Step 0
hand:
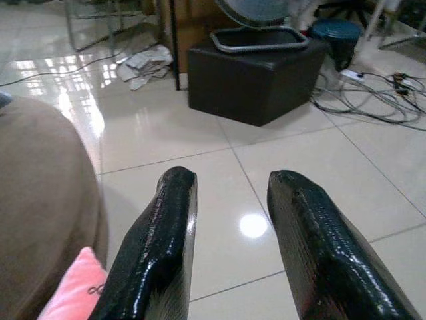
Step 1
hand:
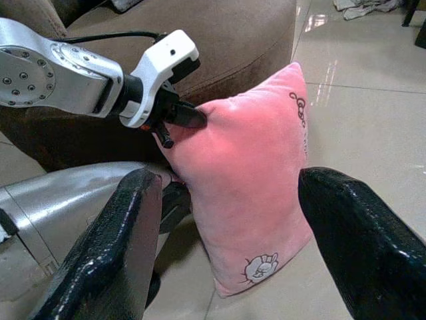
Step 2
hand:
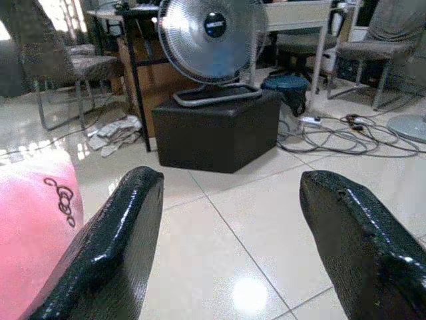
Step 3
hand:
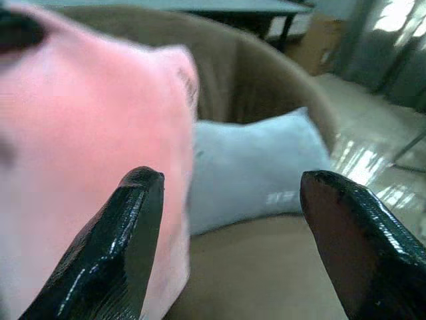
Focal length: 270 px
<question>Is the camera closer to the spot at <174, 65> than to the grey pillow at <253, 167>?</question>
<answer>Yes.</answer>
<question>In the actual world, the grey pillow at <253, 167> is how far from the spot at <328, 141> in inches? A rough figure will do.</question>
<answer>10</answer>
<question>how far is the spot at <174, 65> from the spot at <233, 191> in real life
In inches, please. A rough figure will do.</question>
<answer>11</answer>
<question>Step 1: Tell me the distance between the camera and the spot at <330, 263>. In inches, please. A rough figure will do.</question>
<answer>3</answer>
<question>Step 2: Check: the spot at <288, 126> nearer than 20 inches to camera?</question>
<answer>No.</answer>
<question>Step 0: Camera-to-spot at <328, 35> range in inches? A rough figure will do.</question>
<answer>46</answer>
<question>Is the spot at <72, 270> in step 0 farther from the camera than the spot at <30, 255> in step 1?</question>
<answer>Yes.</answer>
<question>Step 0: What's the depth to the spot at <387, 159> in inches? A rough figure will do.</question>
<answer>41</answer>
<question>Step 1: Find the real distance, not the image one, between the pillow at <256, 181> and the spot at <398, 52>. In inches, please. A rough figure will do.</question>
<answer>36</answer>
